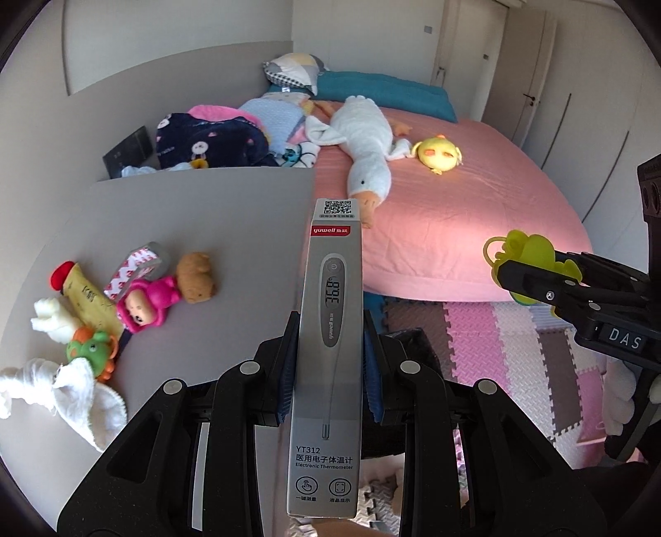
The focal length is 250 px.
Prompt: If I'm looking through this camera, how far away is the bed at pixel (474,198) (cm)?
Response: approx. 86.6cm

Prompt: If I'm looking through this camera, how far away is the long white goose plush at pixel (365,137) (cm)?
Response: approx. 86.2cm

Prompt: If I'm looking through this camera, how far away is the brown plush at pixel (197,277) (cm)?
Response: approx. 19.4cm

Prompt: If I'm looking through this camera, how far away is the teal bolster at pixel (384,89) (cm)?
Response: approx. 146.0cm

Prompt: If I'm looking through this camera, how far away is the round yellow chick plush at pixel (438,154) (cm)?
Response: approx. 91.7cm

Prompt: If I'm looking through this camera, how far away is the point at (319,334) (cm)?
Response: approx. 10.1cm

